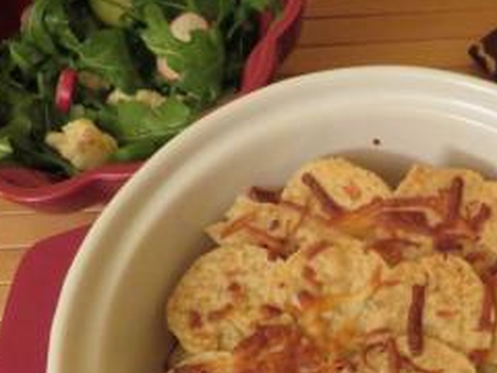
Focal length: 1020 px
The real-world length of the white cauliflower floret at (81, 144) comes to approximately 0.03 m.
